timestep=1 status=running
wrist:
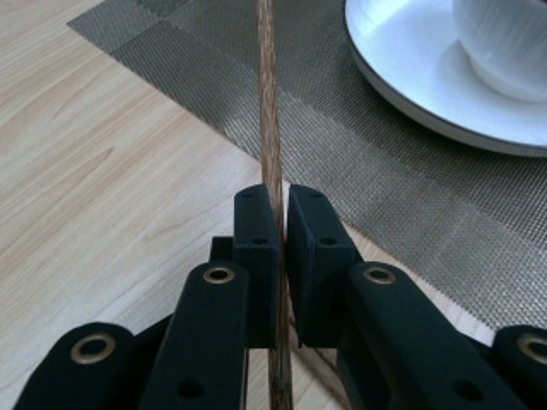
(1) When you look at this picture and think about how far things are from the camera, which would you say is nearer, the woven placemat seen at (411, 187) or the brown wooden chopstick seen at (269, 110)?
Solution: Of the woven placemat seen at (411, 187) and the brown wooden chopstick seen at (269, 110), nearest the camera position is the brown wooden chopstick.
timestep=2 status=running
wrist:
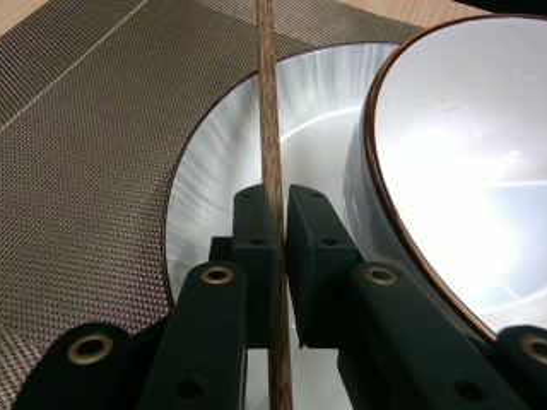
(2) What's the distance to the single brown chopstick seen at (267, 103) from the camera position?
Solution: The photo places the single brown chopstick seen at (267, 103) at a depth of 120 mm.
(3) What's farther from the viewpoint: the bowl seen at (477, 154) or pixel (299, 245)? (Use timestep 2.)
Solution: Comparing pixel (299, 245) and the bowl seen at (477, 154), the more distant object is the bowl seen at (477, 154).
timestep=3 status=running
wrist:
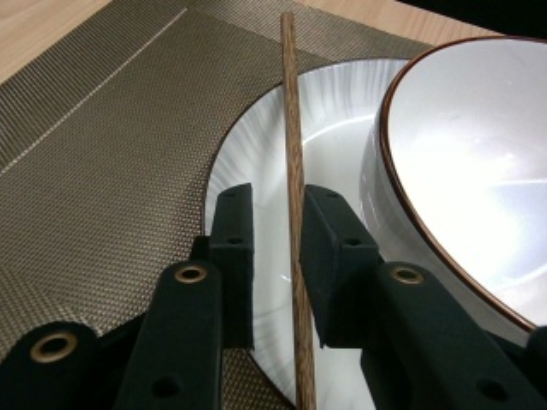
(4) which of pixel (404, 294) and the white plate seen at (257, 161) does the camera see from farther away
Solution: In this photo, of pixel (404, 294) and the white plate seen at (257, 161), the more distant one is the white plate seen at (257, 161).
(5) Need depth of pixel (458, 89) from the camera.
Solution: The range from the camera to pixel (458, 89) is 146 mm.
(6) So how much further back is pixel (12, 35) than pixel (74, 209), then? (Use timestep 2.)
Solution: Pixel (12, 35) is more remote from the camera than pixel (74, 209) by 49 mm.
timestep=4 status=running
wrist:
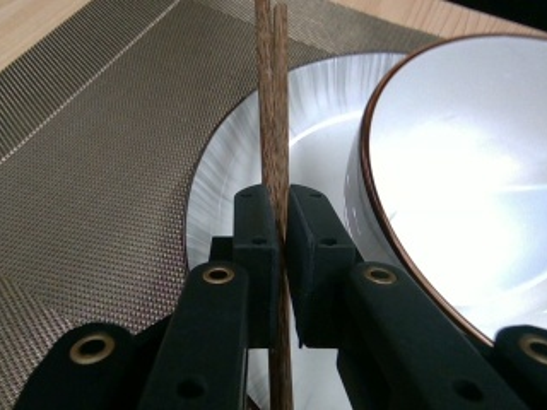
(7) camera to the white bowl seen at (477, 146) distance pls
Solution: Relative to the camera, the white bowl seen at (477, 146) sits at a depth of 151 mm.
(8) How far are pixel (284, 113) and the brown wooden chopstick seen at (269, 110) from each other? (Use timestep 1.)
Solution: The brown wooden chopstick seen at (269, 110) lies at a distance from pixel (284, 113) of about 102 mm.
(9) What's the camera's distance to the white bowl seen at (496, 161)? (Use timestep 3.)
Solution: By my estimate, the white bowl seen at (496, 161) is 157 mm from the camera.
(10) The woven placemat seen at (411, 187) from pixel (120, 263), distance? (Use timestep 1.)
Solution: Pixel (120, 263) lies at a distance from the woven placemat seen at (411, 187) of about 152 mm.
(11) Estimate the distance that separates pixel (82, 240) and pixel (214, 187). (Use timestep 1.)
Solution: Pixel (82, 240) and pixel (214, 187) are 71 mm apart.
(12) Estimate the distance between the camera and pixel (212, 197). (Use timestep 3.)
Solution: The distance from the camera to pixel (212, 197) comes out to 144 mm.
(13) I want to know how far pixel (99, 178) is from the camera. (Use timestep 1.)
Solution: Seen from the camera, pixel (99, 178) lies at a depth of 194 mm.
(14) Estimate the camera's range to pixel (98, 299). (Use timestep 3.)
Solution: From where the picture was taken, pixel (98, 299) is about 149 mm away.
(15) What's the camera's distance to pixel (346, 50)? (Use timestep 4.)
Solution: Measured from the camera, pixel (346, 50) is 233 mm away.
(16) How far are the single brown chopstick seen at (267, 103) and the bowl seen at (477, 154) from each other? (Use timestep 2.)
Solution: Taking depth into account, the single brown chopstick seen at (267, 103) and the bowl seen at (477, 154) are 80 mm apart.
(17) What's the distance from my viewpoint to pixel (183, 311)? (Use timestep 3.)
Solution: Along the camera's viewing axis, pixel (183, 311) is 61 mm out.
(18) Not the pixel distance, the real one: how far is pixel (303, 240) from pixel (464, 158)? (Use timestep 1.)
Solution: The actual distance between pixel (303, 240) and pixel (464, 158) is close to 161 mm.
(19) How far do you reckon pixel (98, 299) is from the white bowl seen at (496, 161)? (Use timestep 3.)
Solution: Measured point to point, pixel (98, 299) and the white bowl seen at (496, 161) are 173 mm apart.
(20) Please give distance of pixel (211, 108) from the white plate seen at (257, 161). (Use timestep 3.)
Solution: A string stretched from pixel (211, 108) to the white plate seen at (257, 161) would measure 59 mm.
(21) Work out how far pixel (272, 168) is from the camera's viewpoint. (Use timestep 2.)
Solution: Pixel (272, 168) has a depth from the camera of 109 mm.
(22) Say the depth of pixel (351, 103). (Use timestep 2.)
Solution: The range from the camera to pixel (351, 103) is 178 mm.
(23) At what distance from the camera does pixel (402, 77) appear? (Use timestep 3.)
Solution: The depth at pixel (402, 77) is 121 mm.
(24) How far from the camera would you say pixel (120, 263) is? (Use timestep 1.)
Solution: By my estimate, pixel (120, 263) is 172 mm from the camera.
